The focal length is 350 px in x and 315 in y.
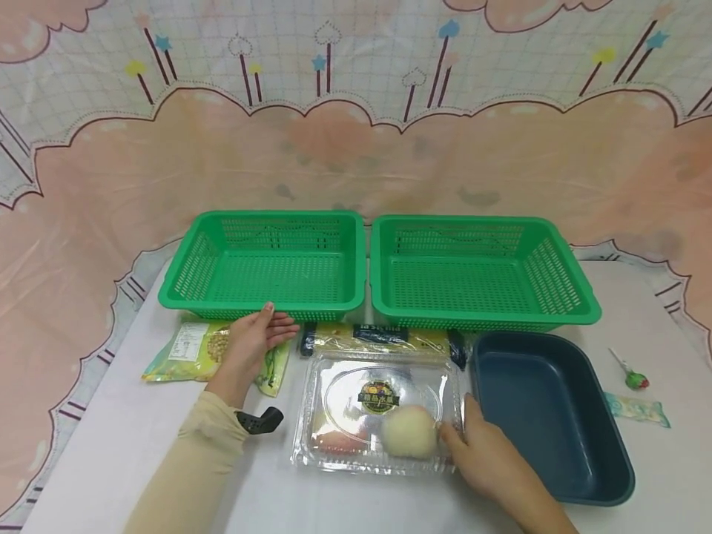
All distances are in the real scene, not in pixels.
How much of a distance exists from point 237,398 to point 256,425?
4.6cm

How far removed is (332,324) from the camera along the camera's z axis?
0.633 meters

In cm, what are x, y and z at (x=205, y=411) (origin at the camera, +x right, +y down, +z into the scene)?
(-18.5, 19.6, 42.4)

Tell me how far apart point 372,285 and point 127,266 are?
47.3cm

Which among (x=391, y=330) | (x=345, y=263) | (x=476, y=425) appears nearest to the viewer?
(x=476, y=425)

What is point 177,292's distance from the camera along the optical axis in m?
0.606

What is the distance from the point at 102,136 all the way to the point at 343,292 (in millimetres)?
488

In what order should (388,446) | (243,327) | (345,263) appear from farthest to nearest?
1. (345,263)
2. (243,327)
3. (388,446)

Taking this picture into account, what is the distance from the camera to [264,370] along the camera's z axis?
571mm

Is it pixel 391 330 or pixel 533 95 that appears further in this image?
pixel 391 330

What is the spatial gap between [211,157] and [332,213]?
254mm

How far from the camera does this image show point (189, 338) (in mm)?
593

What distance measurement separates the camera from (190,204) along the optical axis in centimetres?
68.2

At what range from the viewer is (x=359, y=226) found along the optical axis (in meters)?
0.699

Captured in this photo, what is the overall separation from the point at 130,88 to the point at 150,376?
47.7 cm

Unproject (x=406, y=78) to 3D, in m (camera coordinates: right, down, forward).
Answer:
(0.067, -0.283, 0.490)

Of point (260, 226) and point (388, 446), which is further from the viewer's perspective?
point (260, 226)

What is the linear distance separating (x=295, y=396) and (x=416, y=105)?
1.717ft

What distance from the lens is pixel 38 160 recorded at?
453mm

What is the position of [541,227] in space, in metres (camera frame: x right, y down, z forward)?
(0.349, -0.083, 0.701)

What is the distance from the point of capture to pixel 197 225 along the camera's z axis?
684 mm

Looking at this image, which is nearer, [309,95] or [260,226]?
[309,95]

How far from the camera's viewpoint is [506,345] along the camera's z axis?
0.605m
